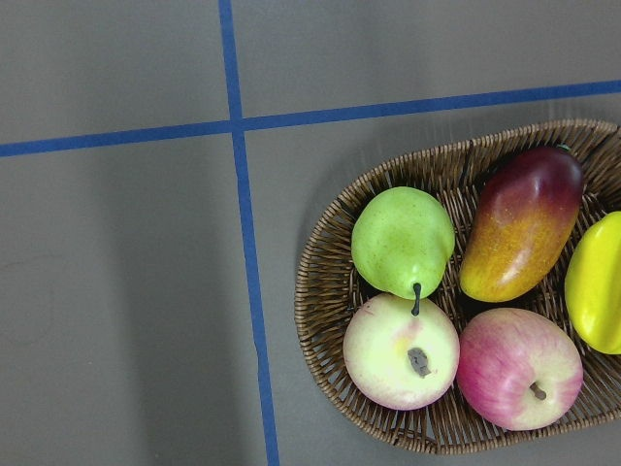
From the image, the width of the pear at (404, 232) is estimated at 6.9 cm.
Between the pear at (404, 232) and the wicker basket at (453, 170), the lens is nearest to the pear.
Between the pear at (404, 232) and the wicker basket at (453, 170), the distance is 8.4 cm.
